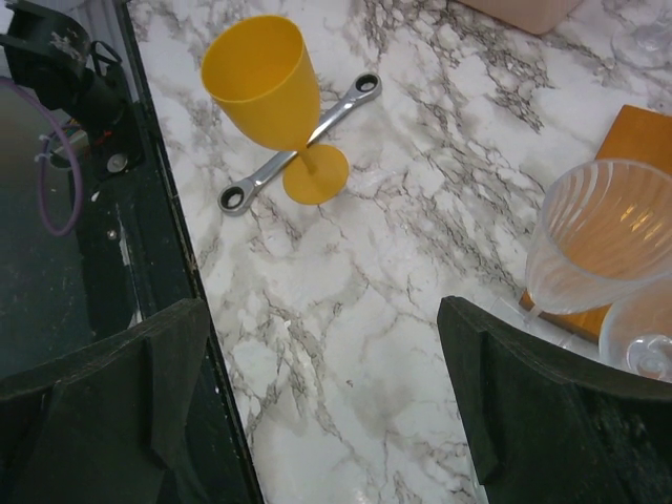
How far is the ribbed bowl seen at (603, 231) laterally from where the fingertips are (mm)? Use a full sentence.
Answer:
Measured sideways from the fingers, the position of the ribbed bowl seen at (603, 231) is 129 millimetres right.
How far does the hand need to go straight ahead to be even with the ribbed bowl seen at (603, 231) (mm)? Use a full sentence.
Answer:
The remaining forward travel before the fingers are even with the ribbed bowl seen at (603, 231) is 49 millimetres.
